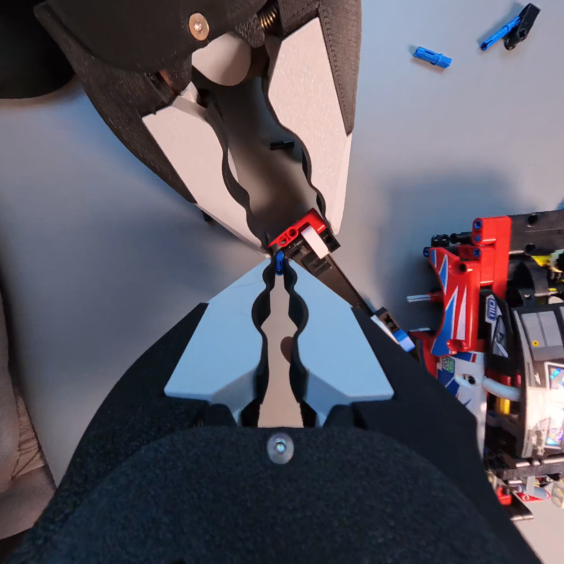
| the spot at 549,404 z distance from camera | 12.5cm |
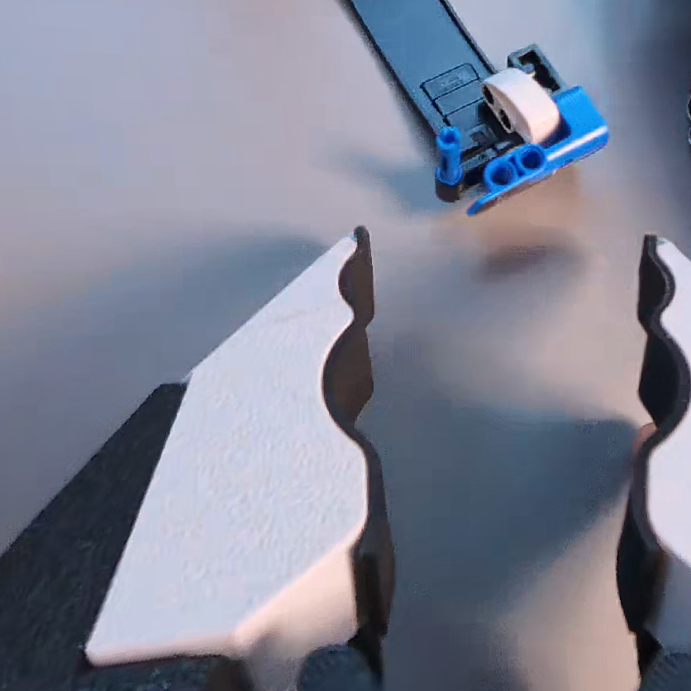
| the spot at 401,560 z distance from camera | 15.2cm |
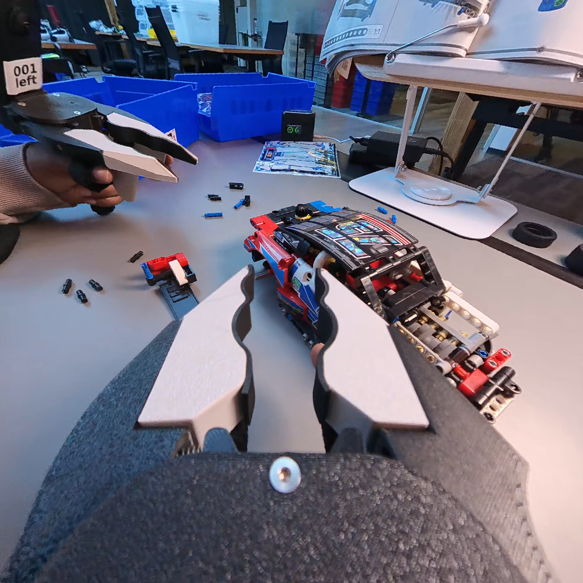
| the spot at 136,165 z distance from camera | 24.6cm |
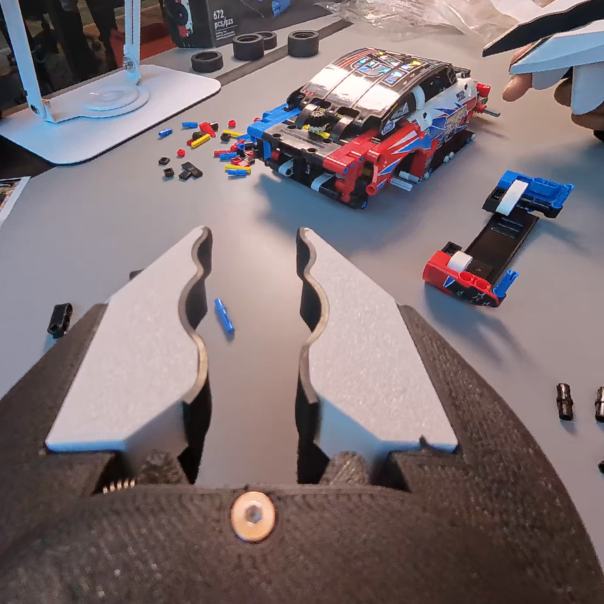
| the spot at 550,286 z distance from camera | 23.4cm |
